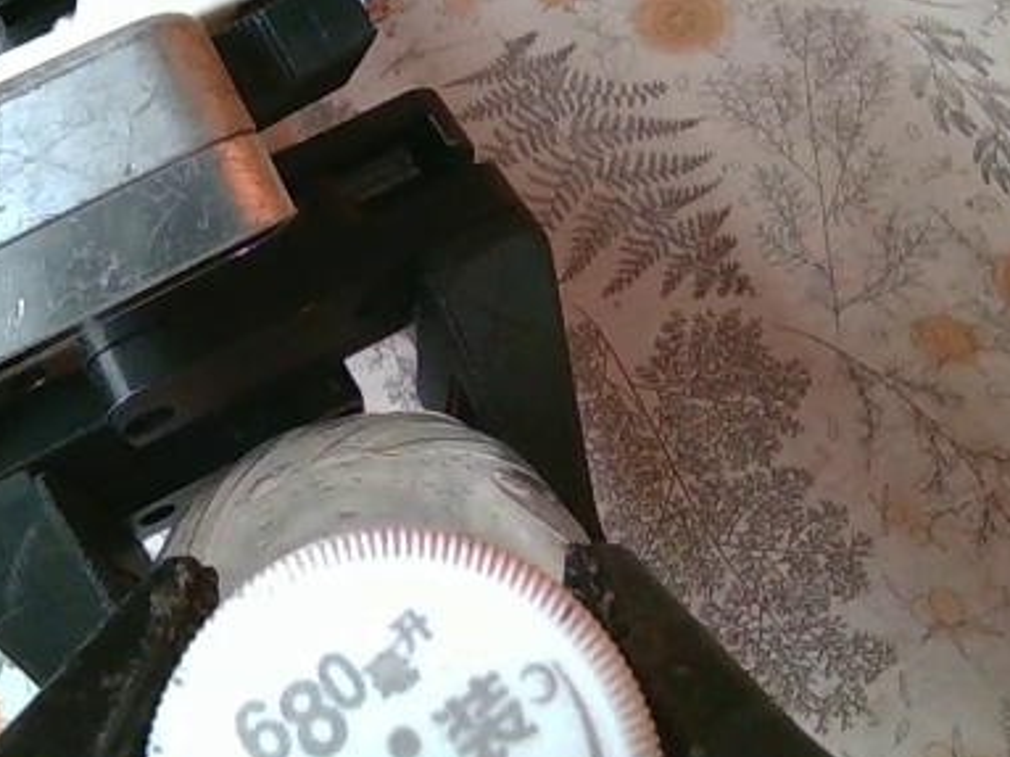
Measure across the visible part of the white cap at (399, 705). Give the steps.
Actual size ≈ 3.1 cm
Endpoints: (162, 705), (644, 705)
Apparent size = 644 − 162 = 482 px
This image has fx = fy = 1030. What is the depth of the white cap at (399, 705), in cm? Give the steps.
Depth = focal length × actual size ÷ apparent size = 1030 × 3.1 ÷ 482 = 6.6 cm
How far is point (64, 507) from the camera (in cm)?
14.6
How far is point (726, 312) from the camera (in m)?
0.375
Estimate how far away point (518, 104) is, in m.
0.440
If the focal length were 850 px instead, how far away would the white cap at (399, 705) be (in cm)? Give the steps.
Depth = focal length × actual size ÷ apparent size = 850 × 3.1 ÷ 482 = 5.5 cm
